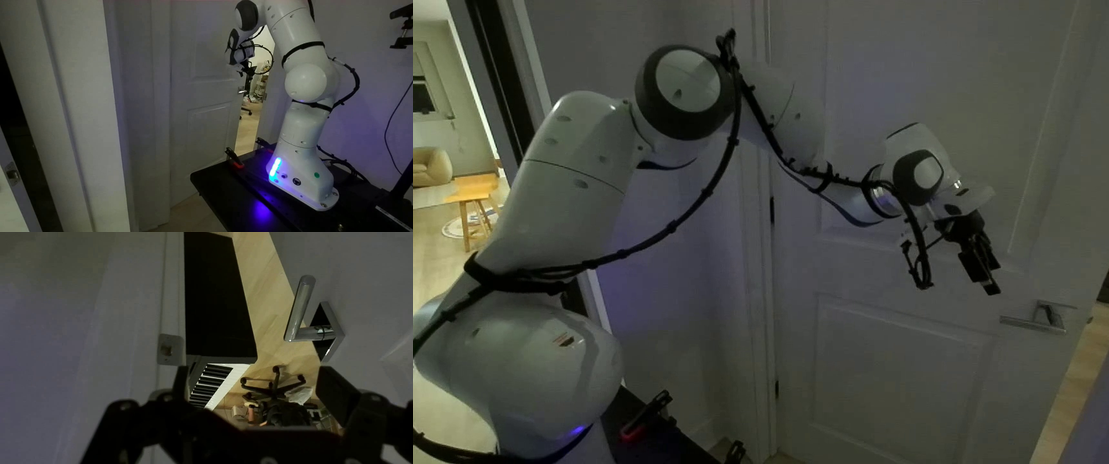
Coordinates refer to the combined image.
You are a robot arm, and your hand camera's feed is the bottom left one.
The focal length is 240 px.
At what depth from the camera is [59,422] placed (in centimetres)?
28.6

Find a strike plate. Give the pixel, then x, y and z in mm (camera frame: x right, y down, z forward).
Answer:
(171, 349), at (-57, 0, 357)

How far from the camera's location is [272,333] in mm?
1790

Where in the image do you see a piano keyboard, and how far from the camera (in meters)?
(212, 383), 0.898 meters

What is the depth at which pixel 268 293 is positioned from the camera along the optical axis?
1.487 metres

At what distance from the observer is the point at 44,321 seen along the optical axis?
458mm

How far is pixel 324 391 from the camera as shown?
0.149 m

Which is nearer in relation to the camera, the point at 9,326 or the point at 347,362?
the point at 347,362

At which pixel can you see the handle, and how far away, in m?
(298, 312), 0.302 m

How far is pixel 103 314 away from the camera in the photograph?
382mm

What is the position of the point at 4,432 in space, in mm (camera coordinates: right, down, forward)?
(-245, 101, 284)

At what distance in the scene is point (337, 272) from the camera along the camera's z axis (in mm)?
315

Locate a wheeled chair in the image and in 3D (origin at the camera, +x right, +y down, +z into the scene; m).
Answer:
(274,389), at (0.616, 0.385, 2.220)

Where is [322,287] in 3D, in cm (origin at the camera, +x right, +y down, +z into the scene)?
(17.2, -9.4, 36.0)

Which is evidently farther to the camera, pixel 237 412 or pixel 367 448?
pixel 237 412

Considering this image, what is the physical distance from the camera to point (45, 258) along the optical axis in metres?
0.563

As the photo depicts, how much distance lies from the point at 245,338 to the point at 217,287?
0.237 m

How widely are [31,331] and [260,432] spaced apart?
0.498 metres

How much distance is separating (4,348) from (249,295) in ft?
4.269

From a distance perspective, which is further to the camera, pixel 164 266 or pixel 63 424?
pixel 164 266

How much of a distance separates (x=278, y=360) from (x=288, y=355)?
97 millimetres

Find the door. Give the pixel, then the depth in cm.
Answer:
(371, 290), 25.4 cm
